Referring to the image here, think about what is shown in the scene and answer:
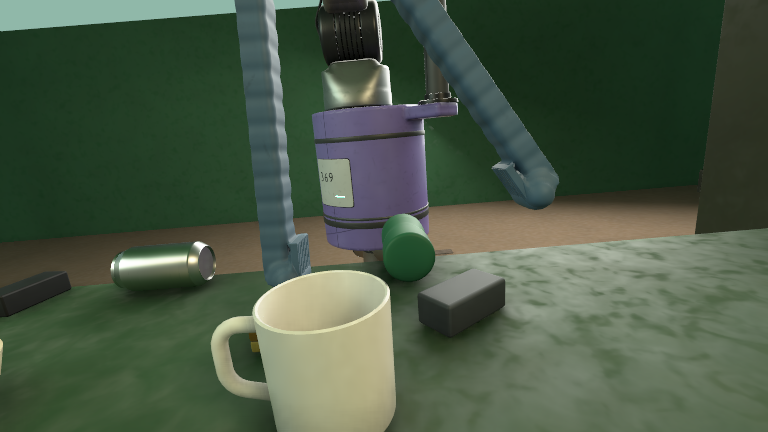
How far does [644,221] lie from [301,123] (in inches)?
157.80

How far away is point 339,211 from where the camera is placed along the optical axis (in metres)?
0.87

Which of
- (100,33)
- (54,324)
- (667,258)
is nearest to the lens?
(54,324)

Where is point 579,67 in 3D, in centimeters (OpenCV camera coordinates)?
(250.2, -190.0, 451.9)

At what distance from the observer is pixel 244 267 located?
311.0 centimetres

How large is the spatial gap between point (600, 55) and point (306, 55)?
12.210 feet

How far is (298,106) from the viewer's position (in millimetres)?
4540

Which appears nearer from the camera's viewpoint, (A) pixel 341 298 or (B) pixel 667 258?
(A) pixel 341 298

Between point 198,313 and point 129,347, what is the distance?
75 millimetres

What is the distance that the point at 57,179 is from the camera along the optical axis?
4674 mm

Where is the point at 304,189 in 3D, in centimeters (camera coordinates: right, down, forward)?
(-107.8, -35.9, 478.9)

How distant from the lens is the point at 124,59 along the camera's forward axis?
436.0cm

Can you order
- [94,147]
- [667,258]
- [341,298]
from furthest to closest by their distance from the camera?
[94,147] > [667,258] > [341,298]

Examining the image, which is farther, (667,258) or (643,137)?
(643,137)

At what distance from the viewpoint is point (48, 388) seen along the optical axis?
30.8cm

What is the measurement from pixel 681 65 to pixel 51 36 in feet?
25.81

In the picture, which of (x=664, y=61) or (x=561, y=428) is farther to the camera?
(x=664, y=61)

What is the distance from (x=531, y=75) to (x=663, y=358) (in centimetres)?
494.4

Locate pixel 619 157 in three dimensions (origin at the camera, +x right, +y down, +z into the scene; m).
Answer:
(3.201, -0.795, 4.799)

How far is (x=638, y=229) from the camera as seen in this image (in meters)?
3.26

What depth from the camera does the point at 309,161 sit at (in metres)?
4.71

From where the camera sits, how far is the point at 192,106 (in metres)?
4.51

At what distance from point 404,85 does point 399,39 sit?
0.54m
